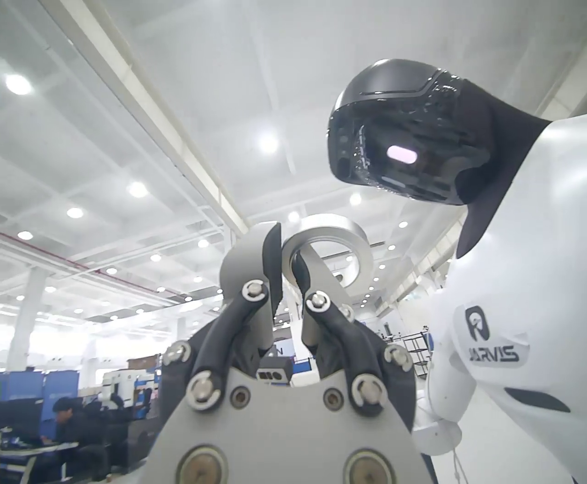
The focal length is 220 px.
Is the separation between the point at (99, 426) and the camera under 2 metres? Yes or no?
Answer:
No
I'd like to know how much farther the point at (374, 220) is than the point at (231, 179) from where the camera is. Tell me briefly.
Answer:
Around 1.80 metres deeper.
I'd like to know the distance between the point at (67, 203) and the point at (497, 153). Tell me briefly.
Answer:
Somewhere around 6.98 metres.
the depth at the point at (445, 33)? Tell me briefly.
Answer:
Roughly 3.47 metres.
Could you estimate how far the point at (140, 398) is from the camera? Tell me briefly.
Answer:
3.82 metres or so.
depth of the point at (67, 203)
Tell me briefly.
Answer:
4.73 metres.
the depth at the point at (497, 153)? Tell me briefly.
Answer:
That's 0.23 metres.
